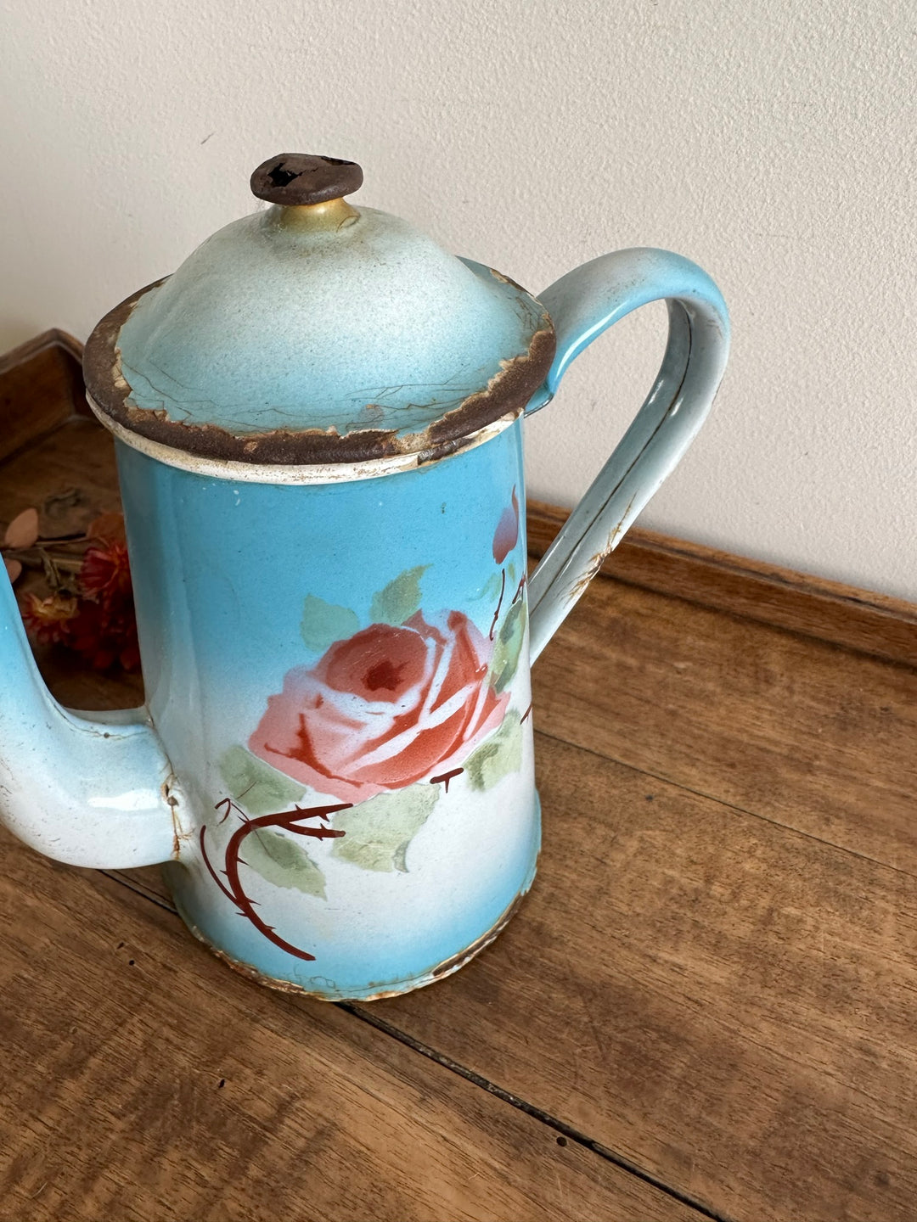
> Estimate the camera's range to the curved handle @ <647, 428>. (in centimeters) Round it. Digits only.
48
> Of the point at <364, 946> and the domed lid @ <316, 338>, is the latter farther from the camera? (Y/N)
N
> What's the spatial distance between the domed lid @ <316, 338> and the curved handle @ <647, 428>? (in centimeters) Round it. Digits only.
13
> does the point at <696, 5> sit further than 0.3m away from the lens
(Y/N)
Y
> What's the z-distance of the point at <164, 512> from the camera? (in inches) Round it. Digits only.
16
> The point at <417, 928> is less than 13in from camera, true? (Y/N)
N
